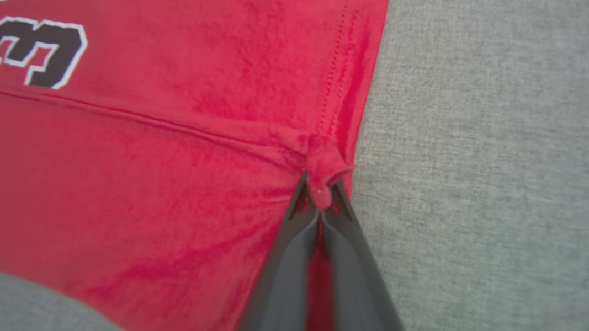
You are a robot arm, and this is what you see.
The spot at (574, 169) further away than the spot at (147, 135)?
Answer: No.
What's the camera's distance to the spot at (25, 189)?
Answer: Approx. 12.0 cm.
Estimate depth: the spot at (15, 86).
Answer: Approx. 13.4 cm.
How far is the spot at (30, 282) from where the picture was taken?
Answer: Approx. 11.5 cm.
